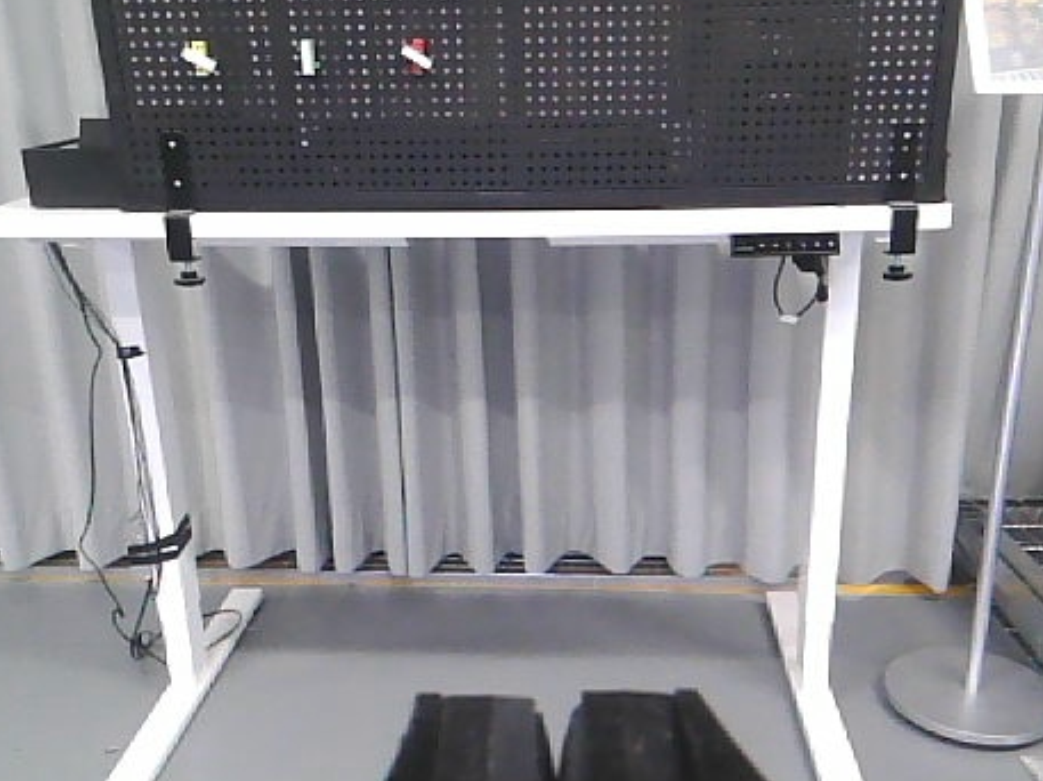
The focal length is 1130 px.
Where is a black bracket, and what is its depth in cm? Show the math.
Pixel: (179, 181)
Opposite edges: (172, 133), (187, 286)
Span in pixels = √((187 − 172)² + (286 − 133)²) = 154 px
Actual span ≈ 17.6 cm
Depth = focal length × actual span ÷ span in pixels = 1130 × 17.6 ÷ 154 = 129.1 cm
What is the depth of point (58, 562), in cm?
233.9
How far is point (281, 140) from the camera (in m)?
1.330
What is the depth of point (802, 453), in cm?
214.5
